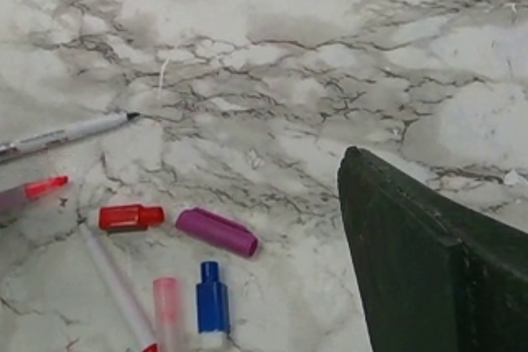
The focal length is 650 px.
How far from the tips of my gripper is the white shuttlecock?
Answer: I can't tell, because I don't see any white shuttlecock.
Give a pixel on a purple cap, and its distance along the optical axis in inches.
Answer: [217, 234], 12.7 inches
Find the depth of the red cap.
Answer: roughly 13.3 inches
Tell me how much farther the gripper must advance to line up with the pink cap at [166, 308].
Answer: roughly 1.5 inches
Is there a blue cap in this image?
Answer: yes
